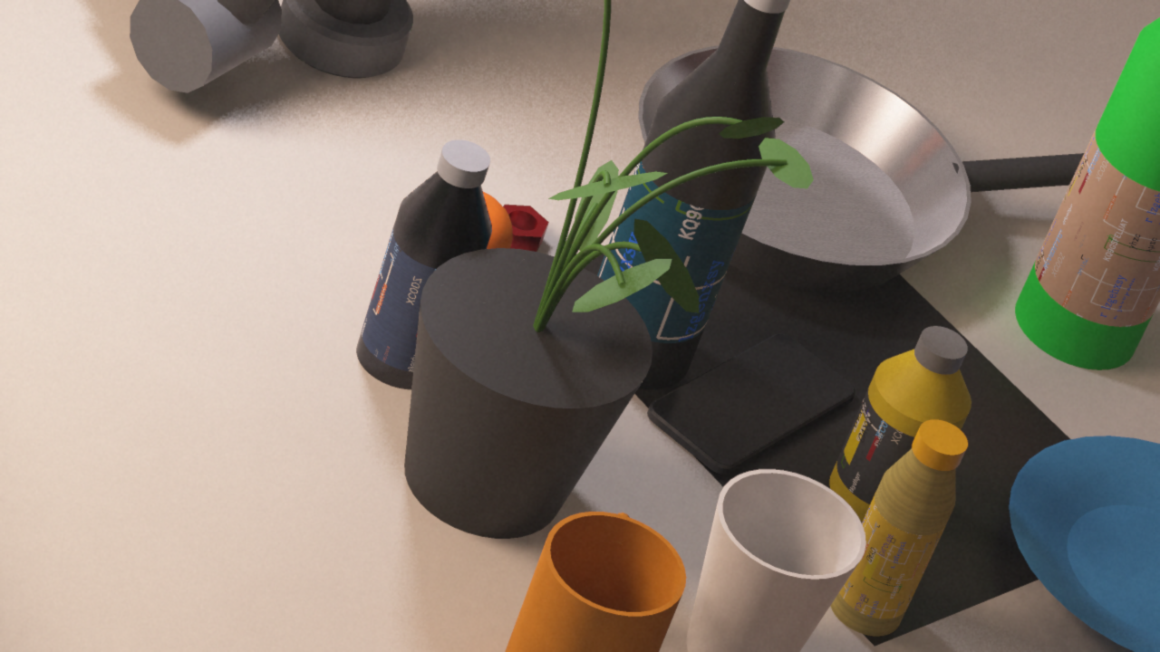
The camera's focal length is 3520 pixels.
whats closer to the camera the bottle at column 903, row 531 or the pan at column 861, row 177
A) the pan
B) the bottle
B
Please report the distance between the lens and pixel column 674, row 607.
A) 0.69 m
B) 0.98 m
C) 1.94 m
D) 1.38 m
C
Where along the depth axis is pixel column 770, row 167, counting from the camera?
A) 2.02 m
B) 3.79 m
A
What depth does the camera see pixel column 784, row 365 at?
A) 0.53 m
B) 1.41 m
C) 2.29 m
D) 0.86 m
C
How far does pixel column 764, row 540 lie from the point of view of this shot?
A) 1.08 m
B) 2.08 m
B
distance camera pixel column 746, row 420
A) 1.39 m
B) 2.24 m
B
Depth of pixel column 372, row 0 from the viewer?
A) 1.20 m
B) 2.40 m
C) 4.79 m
B
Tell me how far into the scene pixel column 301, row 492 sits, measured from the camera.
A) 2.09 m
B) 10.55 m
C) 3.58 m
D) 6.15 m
A
